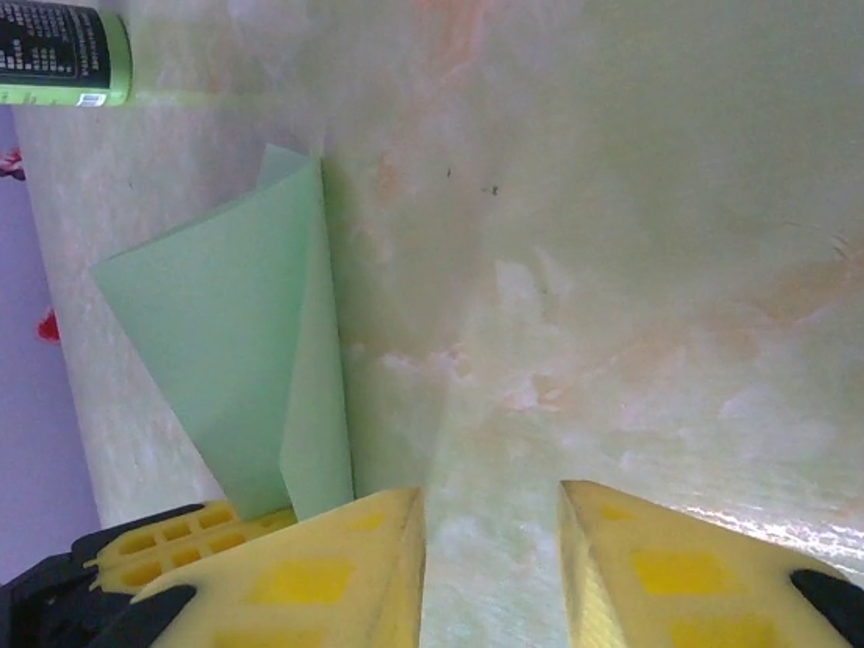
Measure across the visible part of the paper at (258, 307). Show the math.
True size ≈ 9.5 cm
Edge pixels: (204, 218), (350, 458)
Size in pixels = sqrt((350 - 204)^2 + (458 - 218)^2) = 281 px
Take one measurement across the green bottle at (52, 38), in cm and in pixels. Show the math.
True size ≈ 4.8 cm
Edge pixels: (51, 103), (53, 3)
Size in pixels = sqrt((53 - 51)^2 + (103 - 3)^2) = 100 px
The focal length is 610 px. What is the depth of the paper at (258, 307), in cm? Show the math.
Depth = focal length * true size / size in pixels = 610 * 9.5 / 281 = 20.6 cm
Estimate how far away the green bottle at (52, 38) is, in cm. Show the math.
Depth = focal length * true size / size in pixels = 610 * 4.8 / 100 = 29.3 cm
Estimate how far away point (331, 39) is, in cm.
19.0
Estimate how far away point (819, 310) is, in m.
0.103
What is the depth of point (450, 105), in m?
0.157
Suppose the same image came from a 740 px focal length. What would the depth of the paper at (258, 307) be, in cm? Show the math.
Depth = focal length * true size / size in pixels = 740 * 9.5 / 281 = 25.0 cm
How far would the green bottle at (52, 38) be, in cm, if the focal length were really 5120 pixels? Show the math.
Depth = focal length * true size / size in pixels = 5120 * 4.8 / 100 = 245.8 cm
